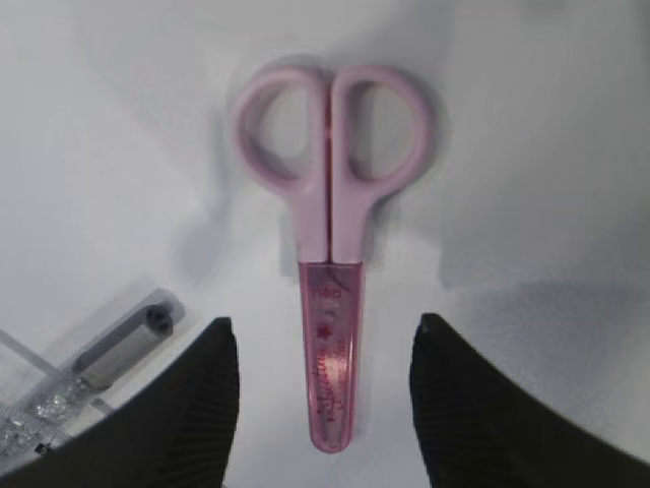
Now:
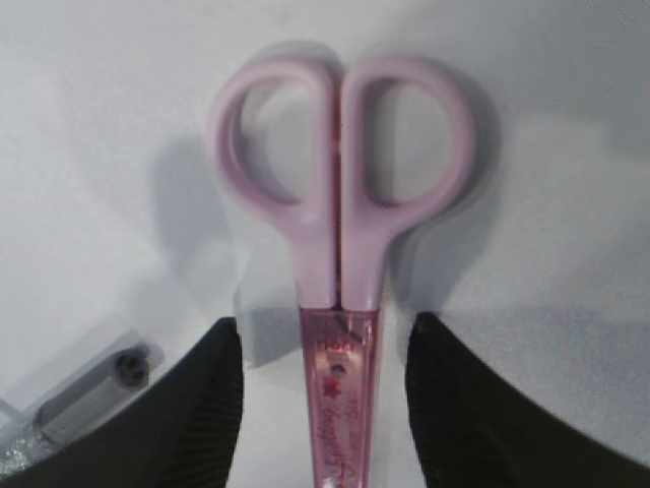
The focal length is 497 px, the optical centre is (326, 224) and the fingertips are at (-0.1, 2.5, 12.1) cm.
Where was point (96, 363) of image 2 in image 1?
[129, 317]
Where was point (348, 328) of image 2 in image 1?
[337, 278]
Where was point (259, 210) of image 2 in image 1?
[268, 185]
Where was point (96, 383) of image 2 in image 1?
[130, 331]
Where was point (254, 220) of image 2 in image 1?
[262, 193]
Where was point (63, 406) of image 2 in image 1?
[100, 353]
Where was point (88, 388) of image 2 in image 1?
[123, 336]
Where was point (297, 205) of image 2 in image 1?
[296, 180]
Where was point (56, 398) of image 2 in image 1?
[93, 347]
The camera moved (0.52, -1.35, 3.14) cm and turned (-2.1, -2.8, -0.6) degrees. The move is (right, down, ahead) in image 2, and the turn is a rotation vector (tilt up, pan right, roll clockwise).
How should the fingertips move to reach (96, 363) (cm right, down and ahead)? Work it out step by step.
Match in image 1: (129, 317)
Lens distortion: small
Without the rotation = (129, 317) rotated by (2.1, 2.8, 0.6) degrees = (157, 295)
Disparity in y = 295 - 363 = -68 px
Pixels from centre = 295 - 224 = 71 px
Depth = (focal length * move down - pixels from centre * move ahead) / disparity = (497 * (-1.35) - 71 * 3.14) / (-68) = (-670.95 - 222.94) / (-68) = -893.89 / (-68) = 13.1 cm
Right of the camera = (x - centre x) * depth / focal length = (96 - 326) * 13.1 / 497 = -6.1 cm
Down from the camera = (y - centre y) * depth / focal length = (363 - 224) * 13.1 / 497 = 3.7 cm
From the fingertips = (right, down, depth) - fingertips = (-6.1, 3.7, 13.1) - (-0.1, 2.5, 12.1) = (-6.0, 1.2, 1.0) cm
Between the fingers? no
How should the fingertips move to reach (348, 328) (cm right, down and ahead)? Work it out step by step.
Match in image 1: (337, 278)
Lens distortion: small
Without the rotation = (337, 278) rotated by (2.1, 2.8, 0.6) degrees = (361, 260)
Disparity in y = 260 - 328 = -68 px
Pixels from centre = 260 - 224 = 36 px
Depth = (focal length * move down - pixels from centre * move ahead) / disparity = (497 * (-1.35) - 36 * 3.14) / (-68) = (-670.95 - 113.04) / (-68) = -783.99 / (-68) = 11.5 cm
Right of the camera = (x - centre x) * depth / focal length = (348 - 326) * 11.5 / 497 = 0.5 cm
Down from the camera = (y - centre y) * depth / focal length = (328 - 224) * 11.5 / 497 = 2.4 cm
From the fingertips = (right, down, depth) - fingertips = (0.5, 2.4, 11.5) - (-0.1, 2.5, 12.1) = (0.6, -0.1, -0.6) cm
Between the fingers? yes
